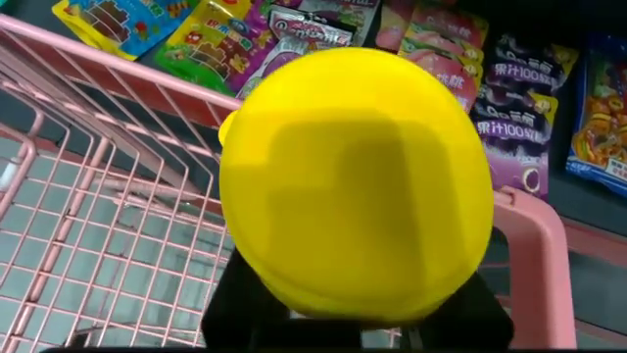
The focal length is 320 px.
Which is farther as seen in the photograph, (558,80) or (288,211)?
(558,80)

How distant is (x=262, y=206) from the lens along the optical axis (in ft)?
0.211

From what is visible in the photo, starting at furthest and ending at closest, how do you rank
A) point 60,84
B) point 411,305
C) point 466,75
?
point 466,75, point 60,84, point 411,305

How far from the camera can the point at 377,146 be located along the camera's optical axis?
0.220 ft

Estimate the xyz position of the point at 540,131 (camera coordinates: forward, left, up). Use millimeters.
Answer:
(423, -294, 65)

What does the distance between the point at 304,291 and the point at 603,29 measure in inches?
23.93

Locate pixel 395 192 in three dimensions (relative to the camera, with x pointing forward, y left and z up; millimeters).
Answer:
(65, -16, -2)

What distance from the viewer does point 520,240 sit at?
17.4cm

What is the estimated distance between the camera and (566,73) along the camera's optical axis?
0.446 metres

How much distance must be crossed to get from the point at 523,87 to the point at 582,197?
0.528 ft

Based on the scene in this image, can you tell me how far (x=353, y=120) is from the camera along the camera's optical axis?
68mm

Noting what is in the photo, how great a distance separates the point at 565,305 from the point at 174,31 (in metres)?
0.452

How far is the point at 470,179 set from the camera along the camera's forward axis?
2.67 inches

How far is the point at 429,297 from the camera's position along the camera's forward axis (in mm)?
62

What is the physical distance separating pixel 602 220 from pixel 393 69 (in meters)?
0.487

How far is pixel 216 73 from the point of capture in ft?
1.217

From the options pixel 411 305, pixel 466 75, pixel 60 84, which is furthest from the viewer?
pixel 466 75

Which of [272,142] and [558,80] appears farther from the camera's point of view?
[558,80]

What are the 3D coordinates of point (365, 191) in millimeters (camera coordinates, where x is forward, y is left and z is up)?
(65, -10, -2)

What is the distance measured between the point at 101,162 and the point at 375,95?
33.4cm

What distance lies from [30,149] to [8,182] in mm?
35

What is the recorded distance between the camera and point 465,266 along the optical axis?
6.3 cm

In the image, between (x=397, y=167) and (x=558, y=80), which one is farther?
(x=558, y=80)
